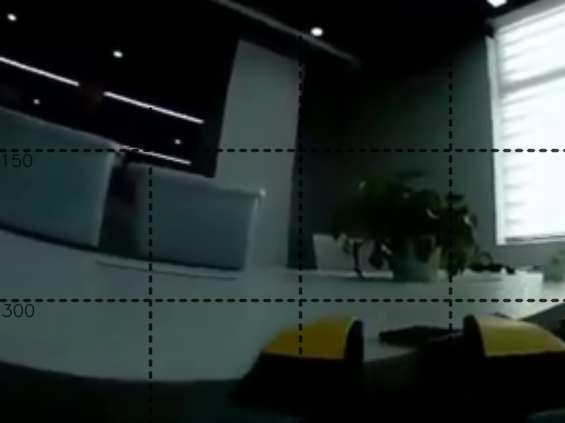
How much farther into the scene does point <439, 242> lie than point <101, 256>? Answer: 6.3 inches
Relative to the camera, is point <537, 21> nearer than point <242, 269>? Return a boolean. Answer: false
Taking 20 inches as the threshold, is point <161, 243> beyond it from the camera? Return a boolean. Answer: true
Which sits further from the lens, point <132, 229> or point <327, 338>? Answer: point <132, 229>
